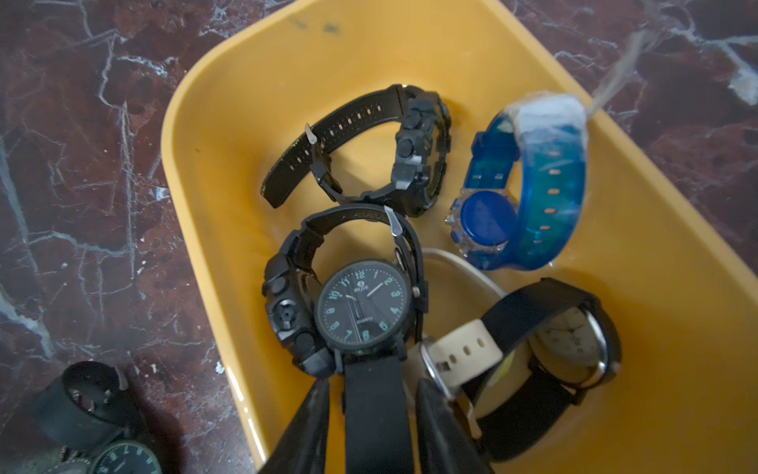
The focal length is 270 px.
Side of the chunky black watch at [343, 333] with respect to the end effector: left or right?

Left

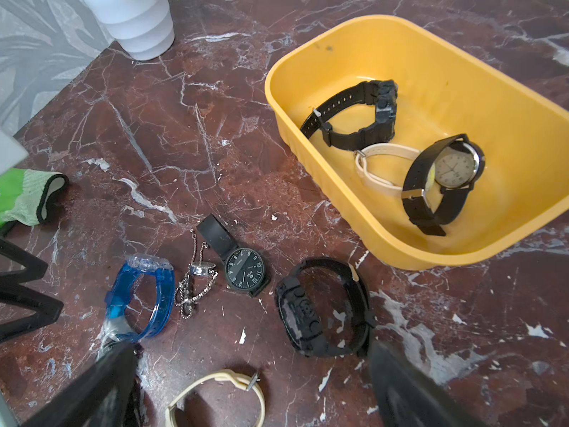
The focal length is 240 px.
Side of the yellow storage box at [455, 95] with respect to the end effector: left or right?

Right

